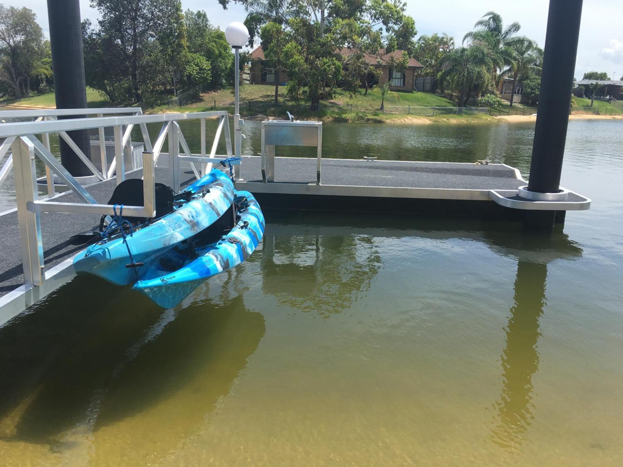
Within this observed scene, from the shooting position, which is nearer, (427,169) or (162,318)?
(162,318)

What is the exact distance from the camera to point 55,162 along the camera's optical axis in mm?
4453

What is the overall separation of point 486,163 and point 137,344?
35.2ft

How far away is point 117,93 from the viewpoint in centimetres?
4856

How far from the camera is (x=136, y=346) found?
17.3 ft

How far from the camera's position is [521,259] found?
26.9ft

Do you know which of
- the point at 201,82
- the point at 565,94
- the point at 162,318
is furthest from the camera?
the point at 201,82

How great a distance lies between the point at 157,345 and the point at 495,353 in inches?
140

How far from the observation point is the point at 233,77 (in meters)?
49.0

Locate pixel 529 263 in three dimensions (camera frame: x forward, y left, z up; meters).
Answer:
(8.01, -3.44, -0.48)

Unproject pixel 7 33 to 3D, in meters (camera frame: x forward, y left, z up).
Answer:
(58.28, 35.01, 23.09)

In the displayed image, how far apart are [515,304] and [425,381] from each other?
7.98 feet

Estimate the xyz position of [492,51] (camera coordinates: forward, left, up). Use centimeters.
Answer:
(5388, -1929, 1939)

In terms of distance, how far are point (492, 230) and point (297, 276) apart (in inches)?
173

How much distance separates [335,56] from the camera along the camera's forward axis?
4047cm

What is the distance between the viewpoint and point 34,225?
402 centimetres

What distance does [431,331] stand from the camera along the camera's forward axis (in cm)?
566

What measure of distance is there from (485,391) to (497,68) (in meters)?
57.3

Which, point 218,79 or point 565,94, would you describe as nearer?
point 565,94

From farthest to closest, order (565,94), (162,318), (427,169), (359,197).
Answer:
(427,169) > (359,197) > (565,94) > (162,318)

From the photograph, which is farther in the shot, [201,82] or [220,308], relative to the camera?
[201,82]

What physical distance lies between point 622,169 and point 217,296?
16.9 m

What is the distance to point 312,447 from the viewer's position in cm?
385
